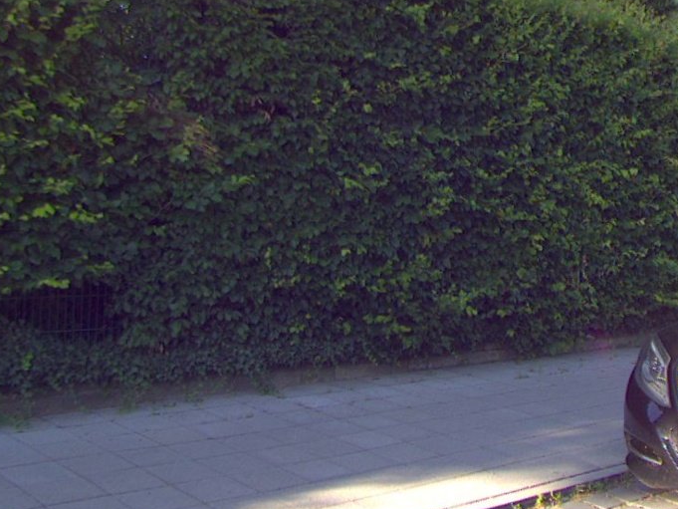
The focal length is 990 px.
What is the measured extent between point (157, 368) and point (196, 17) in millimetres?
2081

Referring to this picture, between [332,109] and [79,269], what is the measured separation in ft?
6.54

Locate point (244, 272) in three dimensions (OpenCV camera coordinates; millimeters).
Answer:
(-614, 111, 6496)

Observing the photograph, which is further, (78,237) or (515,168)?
(515,168)

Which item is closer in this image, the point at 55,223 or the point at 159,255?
the point at 55,223

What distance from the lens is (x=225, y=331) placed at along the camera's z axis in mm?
6516

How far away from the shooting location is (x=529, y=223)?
315 inches

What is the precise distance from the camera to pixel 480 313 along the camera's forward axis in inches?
308

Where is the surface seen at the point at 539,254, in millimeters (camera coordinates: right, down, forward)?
(1676, -2, 8200)

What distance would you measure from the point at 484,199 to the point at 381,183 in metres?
0.92

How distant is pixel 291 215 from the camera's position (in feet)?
21.6

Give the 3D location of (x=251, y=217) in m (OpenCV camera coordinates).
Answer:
(-0.56, -0.23, 6.45)

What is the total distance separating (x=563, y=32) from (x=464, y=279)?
6.74ft

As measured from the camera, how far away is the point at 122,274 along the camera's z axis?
6.03 m

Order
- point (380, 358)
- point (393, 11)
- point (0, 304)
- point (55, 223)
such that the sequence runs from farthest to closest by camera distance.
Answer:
point (380, 358)
point (393, 11)
point (0, 304)
point (55, 223)

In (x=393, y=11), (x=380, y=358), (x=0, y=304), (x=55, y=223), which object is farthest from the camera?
(x=380, y=358)

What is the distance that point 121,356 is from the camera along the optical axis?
6.08 m

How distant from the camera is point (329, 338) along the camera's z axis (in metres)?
7.05

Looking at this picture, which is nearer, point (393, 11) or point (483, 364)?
point (393, 11)

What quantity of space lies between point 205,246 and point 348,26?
1.75 meters

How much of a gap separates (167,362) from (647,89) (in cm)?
493

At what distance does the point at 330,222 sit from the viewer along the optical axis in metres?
6.73

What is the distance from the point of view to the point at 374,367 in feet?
24.4
